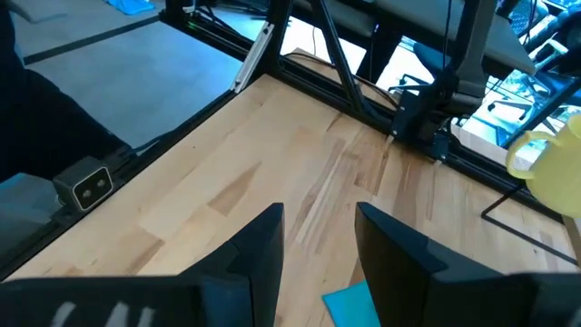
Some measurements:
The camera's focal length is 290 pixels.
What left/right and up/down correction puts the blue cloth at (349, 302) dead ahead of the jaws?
Right: 0.055m, down: 0.230m
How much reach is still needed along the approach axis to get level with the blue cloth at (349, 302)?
Approximately 0.181m
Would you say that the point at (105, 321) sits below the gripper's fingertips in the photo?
Yes
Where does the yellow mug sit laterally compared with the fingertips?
Right: 0.259m
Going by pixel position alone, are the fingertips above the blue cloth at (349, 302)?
Yes
